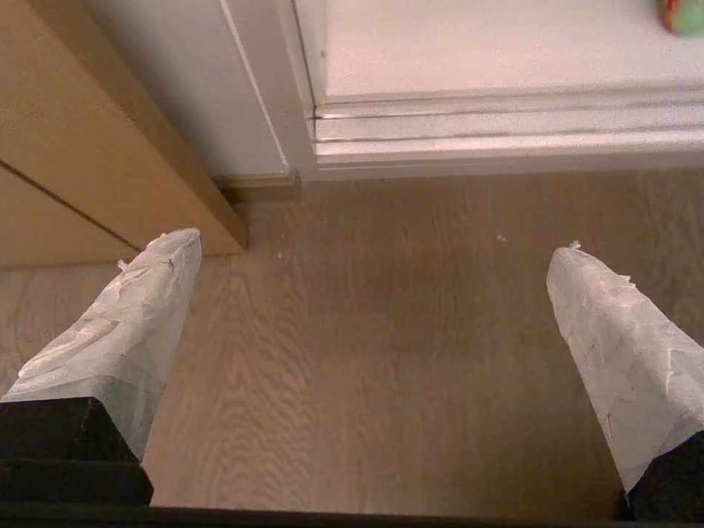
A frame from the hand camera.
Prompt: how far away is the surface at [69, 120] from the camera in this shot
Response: approx. 0.387 m

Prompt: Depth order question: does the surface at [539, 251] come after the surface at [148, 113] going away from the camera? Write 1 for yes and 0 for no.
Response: 1

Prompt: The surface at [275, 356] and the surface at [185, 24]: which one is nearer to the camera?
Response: the surface at [185, 24]

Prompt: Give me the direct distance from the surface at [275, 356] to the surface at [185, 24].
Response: approx. 0.458 m

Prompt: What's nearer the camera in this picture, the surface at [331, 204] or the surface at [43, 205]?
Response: the surface at [43, 205]

